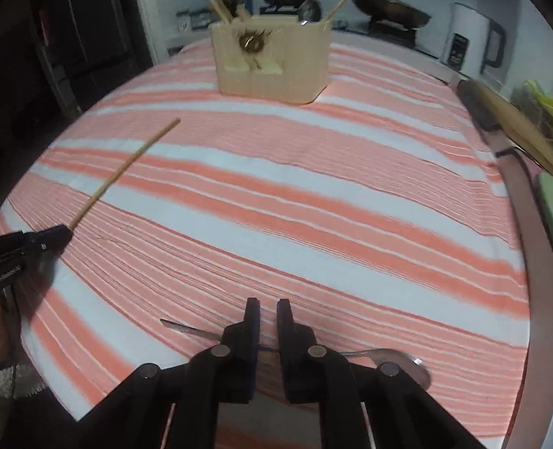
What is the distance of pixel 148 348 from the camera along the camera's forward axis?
13.1 cm

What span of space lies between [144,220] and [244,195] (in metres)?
0.10

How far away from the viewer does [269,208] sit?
0.20m

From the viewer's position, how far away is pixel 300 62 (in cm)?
25.8

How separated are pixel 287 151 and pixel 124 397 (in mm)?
244

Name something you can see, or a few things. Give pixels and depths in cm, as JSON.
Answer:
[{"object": "metal spoon", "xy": [392, 356], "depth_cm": 12.6}]

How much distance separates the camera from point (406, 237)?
0.592 ft

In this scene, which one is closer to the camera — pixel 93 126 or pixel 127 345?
pixel 127 345

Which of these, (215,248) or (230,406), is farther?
(215,248)

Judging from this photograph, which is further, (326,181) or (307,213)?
(326,181)

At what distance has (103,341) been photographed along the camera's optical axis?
0.13 meters

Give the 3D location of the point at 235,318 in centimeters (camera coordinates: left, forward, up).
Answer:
(2.7, 14.7, -6.2)

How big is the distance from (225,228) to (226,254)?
0.02 metres

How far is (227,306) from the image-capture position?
152mm

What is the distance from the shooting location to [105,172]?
0.25 m

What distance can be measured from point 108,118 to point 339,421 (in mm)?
542

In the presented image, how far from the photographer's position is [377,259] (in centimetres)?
17.0

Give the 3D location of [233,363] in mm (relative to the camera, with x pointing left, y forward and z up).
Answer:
(15, 70, -48)
